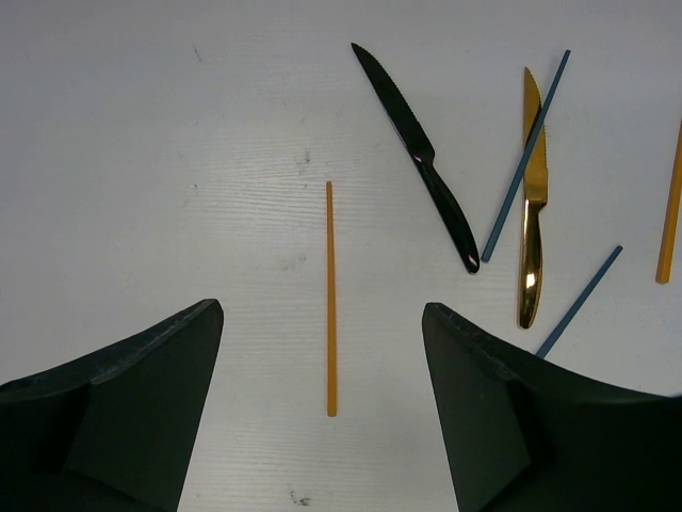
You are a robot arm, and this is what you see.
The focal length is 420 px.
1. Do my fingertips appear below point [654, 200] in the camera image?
Yes.
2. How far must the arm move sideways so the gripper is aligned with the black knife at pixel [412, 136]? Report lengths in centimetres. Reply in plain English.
Centering the tool tip on the black knife at pixel [412, 136] calls for a sideways translation of 6.7 centimetres right.
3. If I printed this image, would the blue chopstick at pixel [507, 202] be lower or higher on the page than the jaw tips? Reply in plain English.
In the image, the blue chopstick at pixel [507, 202] appears higher than the jaw tips.
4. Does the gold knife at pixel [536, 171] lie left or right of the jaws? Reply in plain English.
To grasp the gold knife at pixel [536, 171], the jaws have to slide right.
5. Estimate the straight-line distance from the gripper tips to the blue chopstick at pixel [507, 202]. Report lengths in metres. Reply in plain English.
Measured from the fingertips, the blue chopstick at pixel [507, 202] is 0.248 metres away.
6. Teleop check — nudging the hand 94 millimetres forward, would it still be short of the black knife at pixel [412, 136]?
Yes.
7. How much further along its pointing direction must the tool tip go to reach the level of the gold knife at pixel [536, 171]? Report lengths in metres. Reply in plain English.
The remaining forward travel before the fingers are even with the gold knife at pixel [536, 171] is 0.192 metres.
